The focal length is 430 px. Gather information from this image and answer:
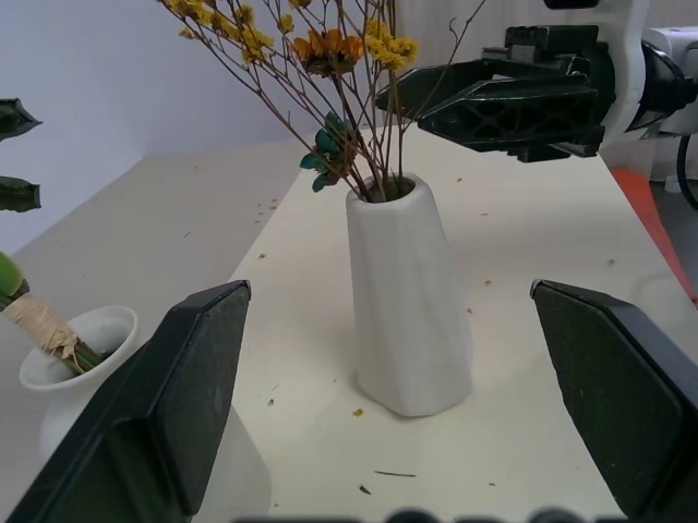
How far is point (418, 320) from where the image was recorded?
233mm

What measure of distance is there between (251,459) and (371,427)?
0.079 m

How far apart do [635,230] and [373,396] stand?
28.9 cm

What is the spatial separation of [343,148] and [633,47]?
0.137 m

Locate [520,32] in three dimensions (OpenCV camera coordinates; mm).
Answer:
(83, -113, 207)

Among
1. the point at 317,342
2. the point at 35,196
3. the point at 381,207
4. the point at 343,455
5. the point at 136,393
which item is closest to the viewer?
the point at 136,393

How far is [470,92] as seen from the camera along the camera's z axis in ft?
0.575

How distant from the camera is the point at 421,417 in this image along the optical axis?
0.274 m

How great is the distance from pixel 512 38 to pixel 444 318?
14.9cm

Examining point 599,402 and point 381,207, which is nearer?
point 599,402

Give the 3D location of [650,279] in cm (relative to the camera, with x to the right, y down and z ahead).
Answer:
(23.6, 1.2, 33.5)

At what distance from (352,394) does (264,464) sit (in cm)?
7.3

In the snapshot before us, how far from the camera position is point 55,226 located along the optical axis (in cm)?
63.8

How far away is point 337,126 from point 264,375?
0.655 feet

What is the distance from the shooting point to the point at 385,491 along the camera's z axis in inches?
9.50

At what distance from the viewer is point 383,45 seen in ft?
0.573

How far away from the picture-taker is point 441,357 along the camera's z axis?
24.9 cm

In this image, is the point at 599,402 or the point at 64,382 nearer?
the point at 599,402

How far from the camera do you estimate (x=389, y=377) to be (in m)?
0.257

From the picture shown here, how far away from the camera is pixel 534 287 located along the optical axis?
0.104 metres

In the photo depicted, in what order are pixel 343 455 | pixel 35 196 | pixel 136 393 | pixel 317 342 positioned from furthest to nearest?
pixel 317 342, pixel 343 455, pixel 35 196, pixel 136 393

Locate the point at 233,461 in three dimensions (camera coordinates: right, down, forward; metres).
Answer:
(-0.058, 0.099, 0.214)

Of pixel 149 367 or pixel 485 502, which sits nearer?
pixel 149 367
